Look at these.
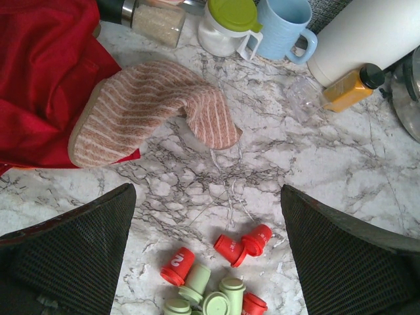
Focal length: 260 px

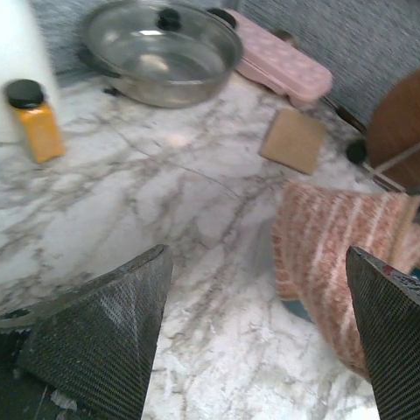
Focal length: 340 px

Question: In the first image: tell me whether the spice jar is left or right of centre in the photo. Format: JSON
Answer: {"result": "right"}

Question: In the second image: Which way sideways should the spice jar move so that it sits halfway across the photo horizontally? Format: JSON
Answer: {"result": "right"}

